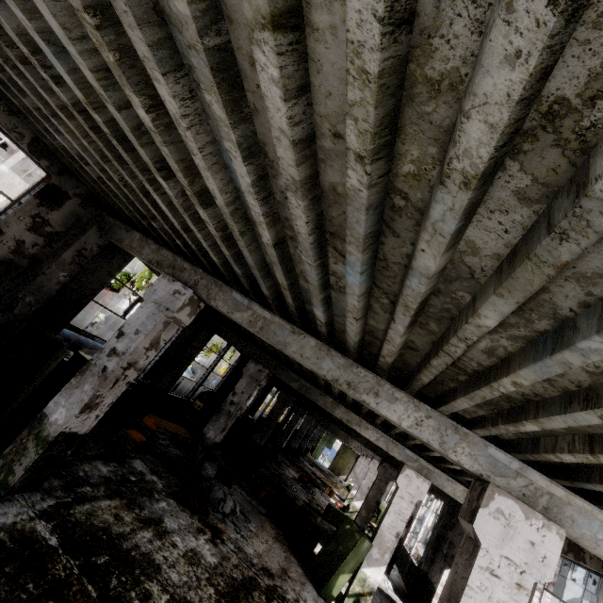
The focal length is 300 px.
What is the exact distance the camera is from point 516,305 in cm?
182

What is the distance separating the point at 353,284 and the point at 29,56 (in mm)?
3883

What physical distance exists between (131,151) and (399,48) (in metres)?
3.47

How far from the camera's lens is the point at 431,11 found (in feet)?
3.64

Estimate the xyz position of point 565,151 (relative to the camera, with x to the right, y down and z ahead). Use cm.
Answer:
(106, -60, 121)

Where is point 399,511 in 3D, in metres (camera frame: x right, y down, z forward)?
(2.77, 5.90, 8.49)

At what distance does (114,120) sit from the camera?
3271mm

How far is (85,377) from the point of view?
498 cm

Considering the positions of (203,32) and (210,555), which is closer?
(203,32)

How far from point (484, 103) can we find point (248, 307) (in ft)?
14.6

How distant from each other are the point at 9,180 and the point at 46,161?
23474mm

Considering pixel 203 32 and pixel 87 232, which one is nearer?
pixel 203 32

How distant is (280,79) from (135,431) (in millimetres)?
8824

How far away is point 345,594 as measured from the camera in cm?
805

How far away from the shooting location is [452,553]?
11.3m

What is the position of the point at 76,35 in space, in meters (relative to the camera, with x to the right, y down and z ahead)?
(-1.75, -2.07, 2.34)

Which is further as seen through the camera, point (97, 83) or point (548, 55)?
point (97, 83)

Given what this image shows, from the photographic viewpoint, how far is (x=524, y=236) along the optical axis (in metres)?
1.59

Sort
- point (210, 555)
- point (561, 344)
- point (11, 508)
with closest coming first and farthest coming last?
point (561, 344), point (11, 508), point (210, 555)

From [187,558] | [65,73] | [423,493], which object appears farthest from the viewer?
[423,493]

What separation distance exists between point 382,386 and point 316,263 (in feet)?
7.48

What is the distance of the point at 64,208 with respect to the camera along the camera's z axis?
20.3 feet

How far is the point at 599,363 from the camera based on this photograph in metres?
2.04
